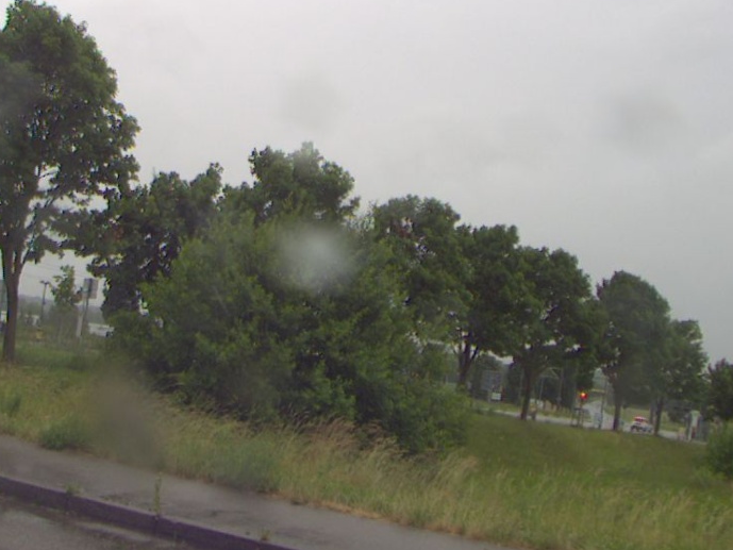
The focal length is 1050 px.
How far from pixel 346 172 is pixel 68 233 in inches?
618

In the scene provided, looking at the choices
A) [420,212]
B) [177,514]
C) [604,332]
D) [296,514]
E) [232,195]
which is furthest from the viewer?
[604,332]

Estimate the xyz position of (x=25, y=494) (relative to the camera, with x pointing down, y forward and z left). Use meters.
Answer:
(1.95, 9.31, 3.16)

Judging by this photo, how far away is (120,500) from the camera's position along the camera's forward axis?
904 cm

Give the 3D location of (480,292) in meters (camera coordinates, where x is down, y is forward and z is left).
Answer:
(0.88, 55.98, -5.75)

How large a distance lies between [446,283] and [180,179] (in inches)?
686

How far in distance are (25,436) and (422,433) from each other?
13.1m

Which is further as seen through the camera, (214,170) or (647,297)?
(647,297)

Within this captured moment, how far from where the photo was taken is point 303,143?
43800 millimetres

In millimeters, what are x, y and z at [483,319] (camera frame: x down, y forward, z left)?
(2275, 55767, -5903)

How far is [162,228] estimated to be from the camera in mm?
34103

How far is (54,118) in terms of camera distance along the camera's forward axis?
27.6 m

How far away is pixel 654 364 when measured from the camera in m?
79.6

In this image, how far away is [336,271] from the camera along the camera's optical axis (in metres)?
25.5

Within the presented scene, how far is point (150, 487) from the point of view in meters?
10.1

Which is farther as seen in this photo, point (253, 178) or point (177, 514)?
point (253, 178)

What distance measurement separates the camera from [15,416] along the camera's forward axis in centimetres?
1321

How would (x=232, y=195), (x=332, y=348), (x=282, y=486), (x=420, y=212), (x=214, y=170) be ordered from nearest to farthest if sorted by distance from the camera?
(x=282, y=486)
(x=332, y=348)
(x=214, y=170)
(x=232, y=195)
(x=420, y=212)

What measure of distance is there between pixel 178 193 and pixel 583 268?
36.0 metres

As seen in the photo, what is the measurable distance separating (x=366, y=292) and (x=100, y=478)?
47.8 feet

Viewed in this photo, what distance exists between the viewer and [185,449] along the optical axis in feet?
39.6

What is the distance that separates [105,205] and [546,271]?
35071mm

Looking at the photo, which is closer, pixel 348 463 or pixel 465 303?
pixel 348 463
